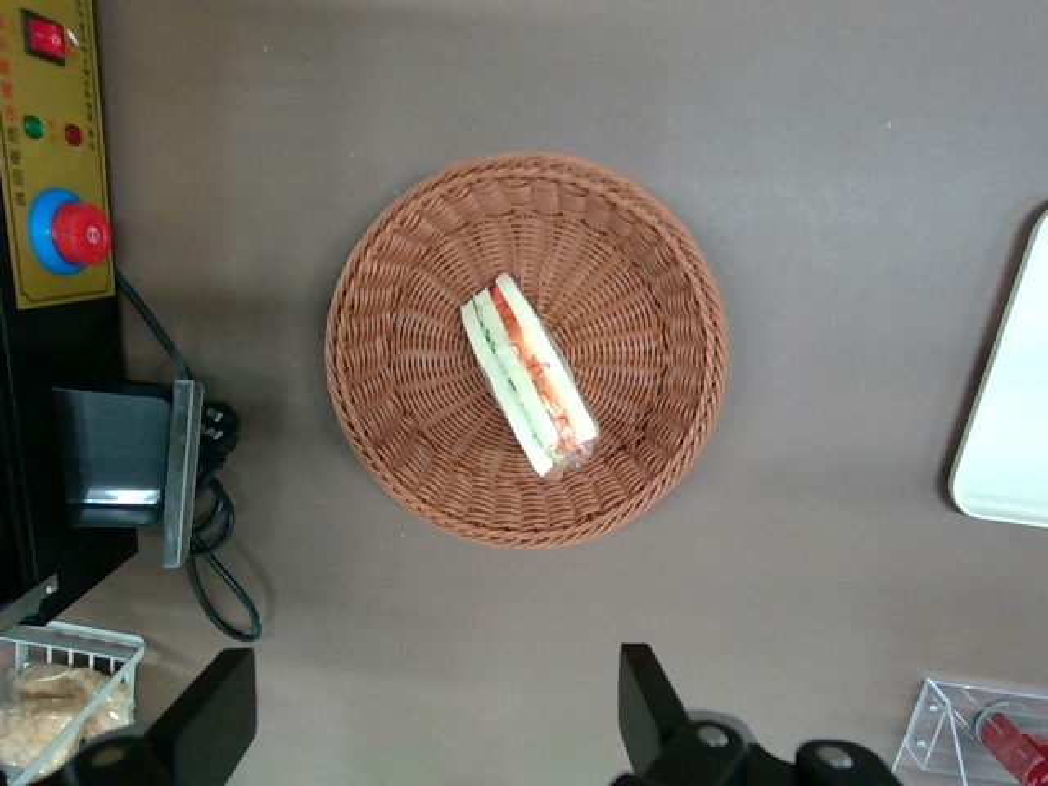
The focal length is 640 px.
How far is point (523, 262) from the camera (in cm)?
48.3
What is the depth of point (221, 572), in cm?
57.2
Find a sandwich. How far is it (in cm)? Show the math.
Position in the image: (528, 377)
Endpoints: (493, 394), (562, 357)
Size in pixels = √((562 - 493)² + (394 - 357)²) = 78 px
Actual size ≈ 5.4 cm
Distance = focal length · actual size / size in pixels = 640 · 5.4 / 78 = 44.3 cm
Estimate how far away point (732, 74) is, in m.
0.461
